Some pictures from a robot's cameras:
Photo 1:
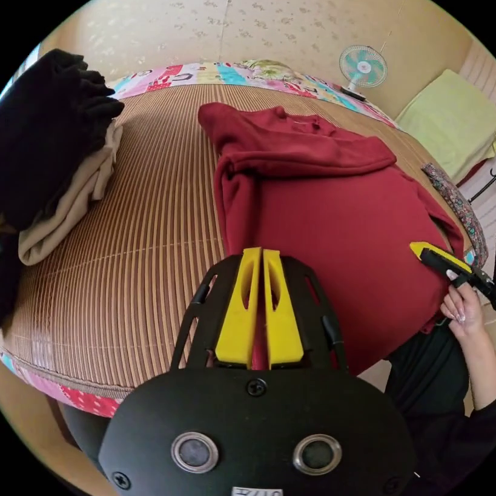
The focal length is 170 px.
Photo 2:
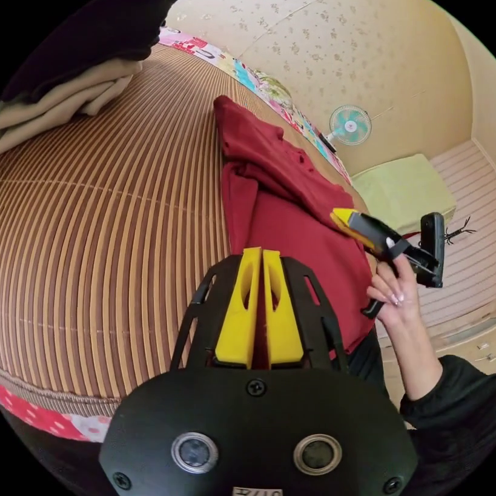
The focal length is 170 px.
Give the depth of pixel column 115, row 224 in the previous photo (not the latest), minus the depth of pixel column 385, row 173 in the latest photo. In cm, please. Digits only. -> -152.4
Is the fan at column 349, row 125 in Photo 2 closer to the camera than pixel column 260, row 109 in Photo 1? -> no
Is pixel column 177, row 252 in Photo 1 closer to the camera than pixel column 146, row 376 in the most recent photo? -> no
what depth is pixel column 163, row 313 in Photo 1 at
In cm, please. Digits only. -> 14.9
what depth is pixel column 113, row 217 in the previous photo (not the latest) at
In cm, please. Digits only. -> 19.5
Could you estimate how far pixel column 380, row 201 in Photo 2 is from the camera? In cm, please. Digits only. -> 179.4
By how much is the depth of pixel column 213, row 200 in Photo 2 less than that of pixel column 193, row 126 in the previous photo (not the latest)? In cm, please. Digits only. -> 11.7
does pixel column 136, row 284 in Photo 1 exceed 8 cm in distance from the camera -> yes
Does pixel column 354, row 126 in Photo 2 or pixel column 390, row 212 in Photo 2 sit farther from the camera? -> pixel column 390, row 212 in Photo 2
